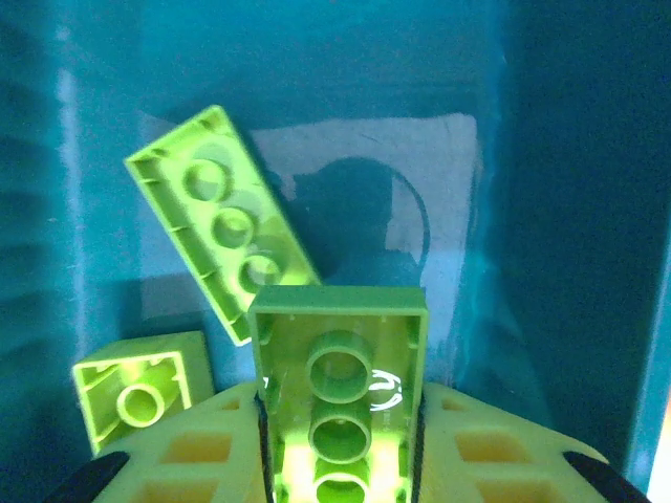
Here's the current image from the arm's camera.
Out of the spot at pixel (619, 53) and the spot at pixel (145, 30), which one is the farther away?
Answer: The spot at pixel (145, 30).
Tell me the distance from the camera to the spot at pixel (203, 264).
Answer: 0.124 m.
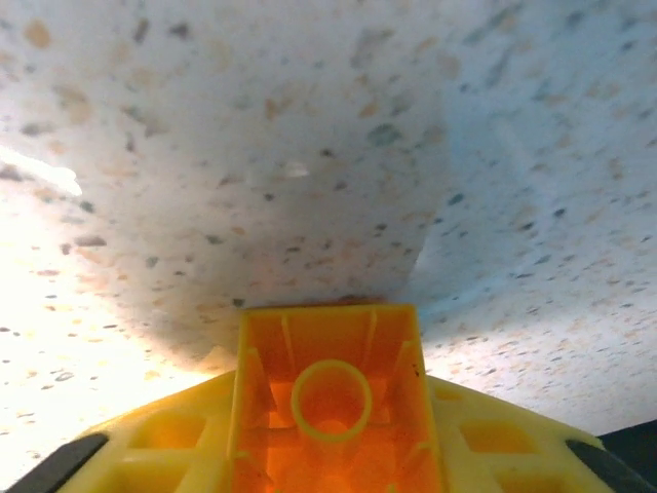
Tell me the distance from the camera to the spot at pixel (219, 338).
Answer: 0.079 m.
